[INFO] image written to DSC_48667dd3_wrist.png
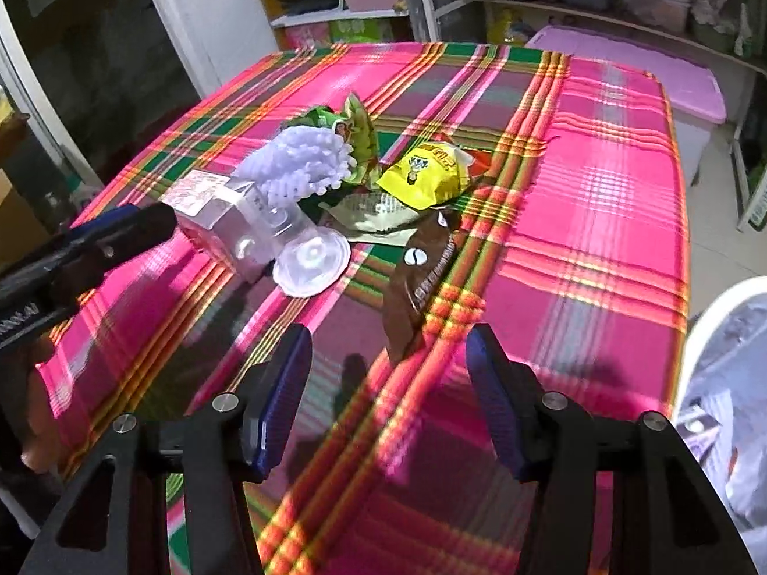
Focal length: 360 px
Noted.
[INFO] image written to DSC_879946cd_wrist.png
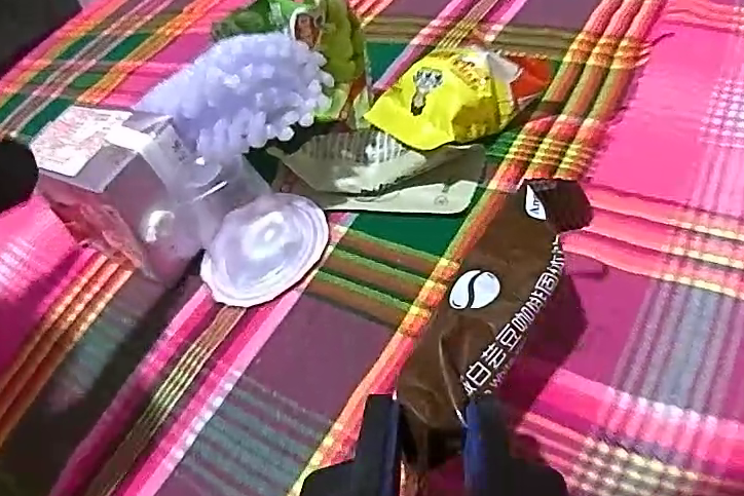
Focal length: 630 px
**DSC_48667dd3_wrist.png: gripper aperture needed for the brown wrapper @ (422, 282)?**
approx. 2.3 centimeters

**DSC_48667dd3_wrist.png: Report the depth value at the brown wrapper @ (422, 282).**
approx. 16.4 centimeters

